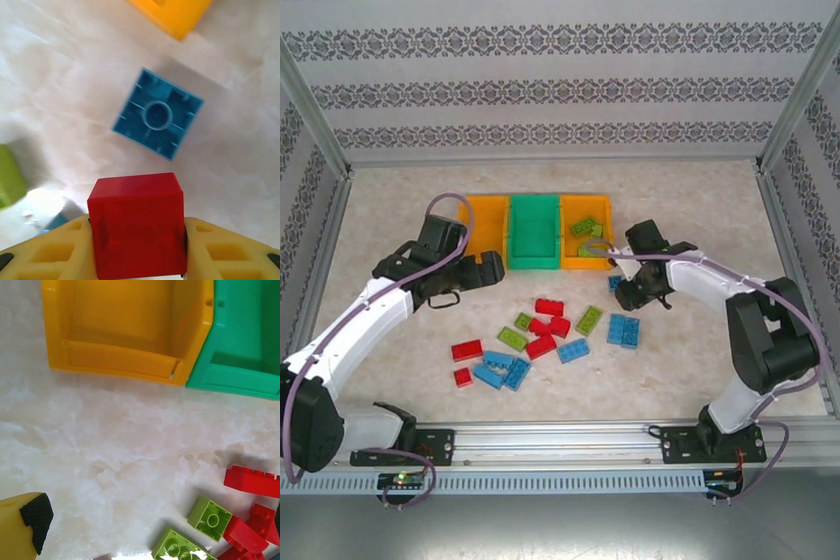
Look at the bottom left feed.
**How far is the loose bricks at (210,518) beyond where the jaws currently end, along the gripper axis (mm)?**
99 millimeters

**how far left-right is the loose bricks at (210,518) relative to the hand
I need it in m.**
Right 0.05 meters

